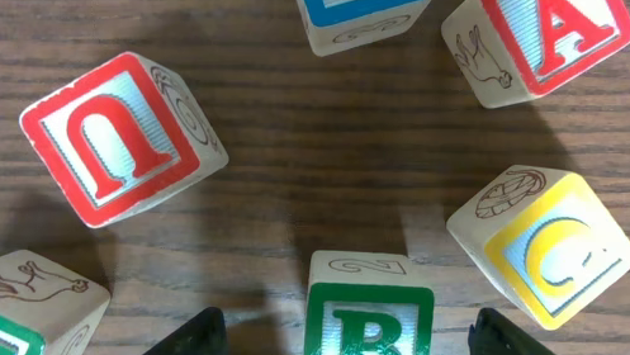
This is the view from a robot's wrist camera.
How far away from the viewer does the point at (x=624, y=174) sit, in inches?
That's 4.8 in.
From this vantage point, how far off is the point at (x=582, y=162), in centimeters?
That's 12.3 cm.
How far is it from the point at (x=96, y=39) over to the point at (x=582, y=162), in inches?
My estimate is 5.9 in.
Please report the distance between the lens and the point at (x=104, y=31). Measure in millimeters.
About 122 mm.
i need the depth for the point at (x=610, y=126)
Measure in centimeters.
I'd say 12.2 cm.
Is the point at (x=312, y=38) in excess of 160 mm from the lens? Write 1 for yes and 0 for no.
0
